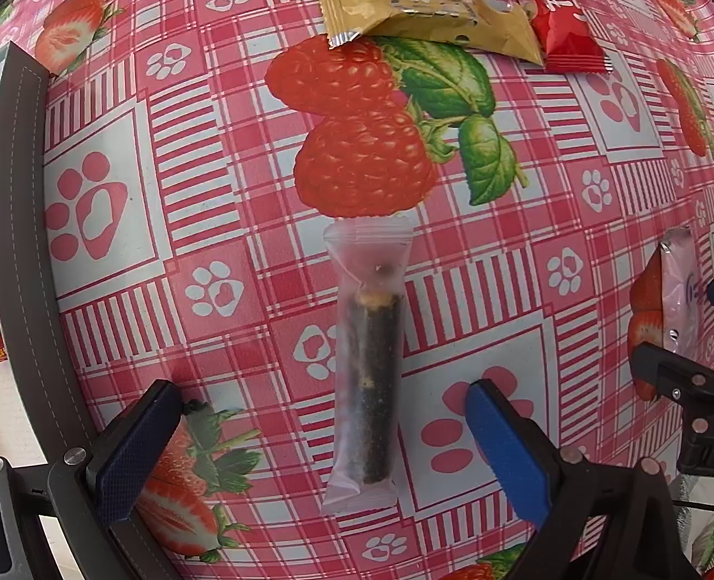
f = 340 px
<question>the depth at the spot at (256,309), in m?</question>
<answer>0.130 m or so.</answer>
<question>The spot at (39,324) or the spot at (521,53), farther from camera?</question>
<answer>It's the spot at (521,53).</answer>
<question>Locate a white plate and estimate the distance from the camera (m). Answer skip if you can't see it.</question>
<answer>skip</answer>
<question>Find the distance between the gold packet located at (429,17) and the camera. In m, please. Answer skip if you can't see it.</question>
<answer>Around 0.112 m.</answer>
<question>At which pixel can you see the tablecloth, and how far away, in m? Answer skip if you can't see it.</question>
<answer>(199,176), 0.124 m</answer>
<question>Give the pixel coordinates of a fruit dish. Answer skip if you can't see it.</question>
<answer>skip</answer>
